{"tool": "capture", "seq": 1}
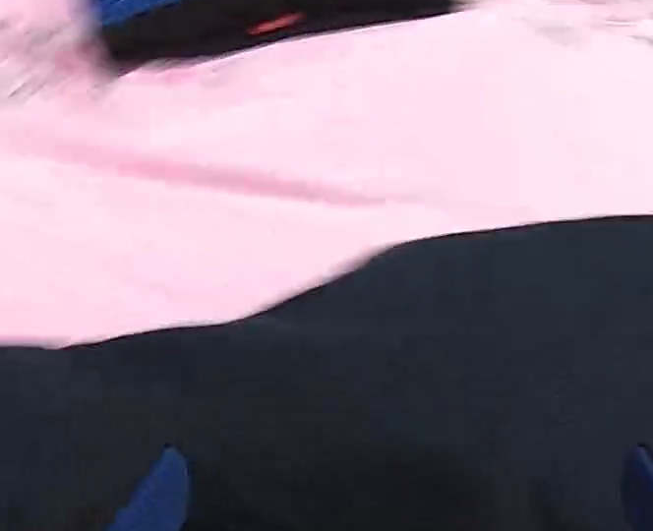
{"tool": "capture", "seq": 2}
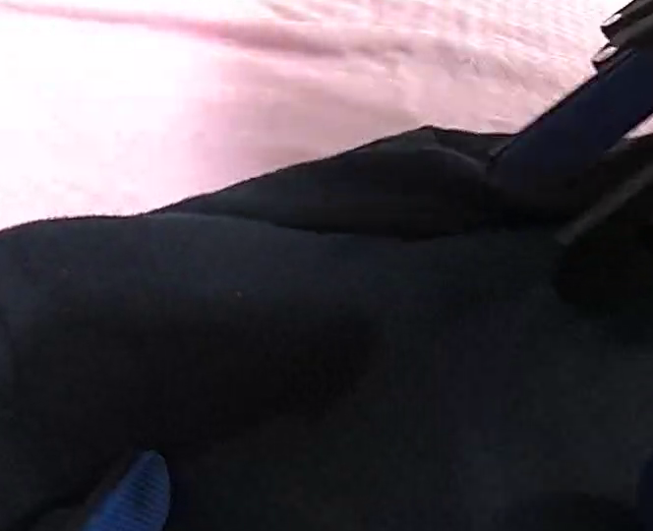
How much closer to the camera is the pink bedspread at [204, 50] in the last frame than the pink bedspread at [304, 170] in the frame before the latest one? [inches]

3.8 in

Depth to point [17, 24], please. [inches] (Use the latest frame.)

~8.3 in

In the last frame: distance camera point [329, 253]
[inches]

~5.2 in

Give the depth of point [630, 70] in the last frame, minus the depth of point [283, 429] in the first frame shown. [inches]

-2.1 in

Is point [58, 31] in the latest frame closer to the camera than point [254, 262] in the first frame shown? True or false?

true

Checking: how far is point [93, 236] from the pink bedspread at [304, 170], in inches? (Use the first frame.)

~4.3 in

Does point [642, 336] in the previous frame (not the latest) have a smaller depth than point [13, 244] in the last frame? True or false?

false

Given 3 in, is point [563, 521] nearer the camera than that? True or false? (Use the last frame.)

false

